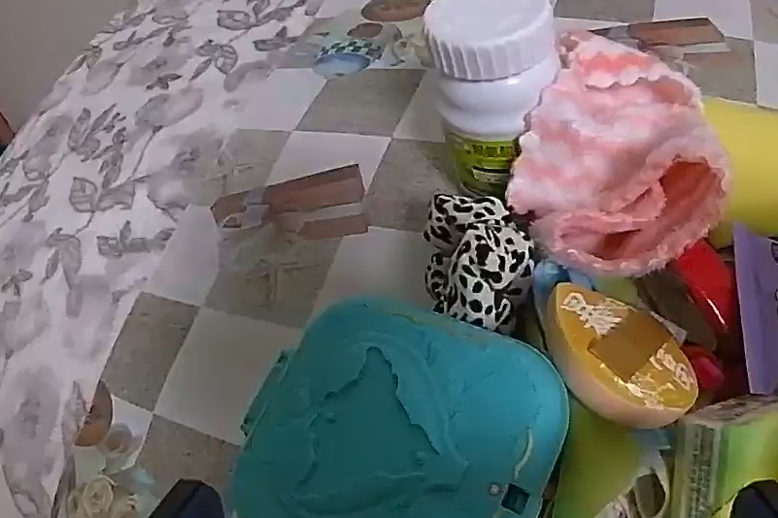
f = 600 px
**Question:** Along the image's horizontal, which way should someone push the white bottle at column 492, row 66 to move it toward the round yellow-lidded cup, right or left?
**Answer:** Right

**Question:** In the camera image, which way should you move to go from the round yellow-lidded cup toward the white bottle at column 492, row 66, right or left?
**Answer:** Left

**Question:** Filling the blank in 'the green tissue pack is to the ___ of the black-and-white spotted scrunchie', which word makes it true, left or right?
**Answer:** Right

**Question:** Working up from the photo's lower edge, would the round yellow-lidded cup be met sooner than the white bottle at column 492, row 66?
**Answer:** Yes

**Question:** If someone blew on the grey leaf-print cloth at column 89, row 192 from the side facing away from the middle of the photo, which way would it drift in the image, right or left?
**Answer:** Right

